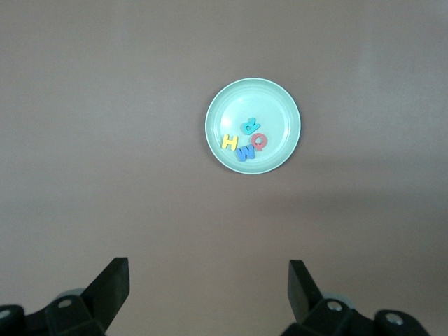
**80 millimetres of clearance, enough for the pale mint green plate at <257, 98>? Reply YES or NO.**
NO

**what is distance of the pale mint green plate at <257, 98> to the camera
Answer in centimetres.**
roughly 57.8 centimetres

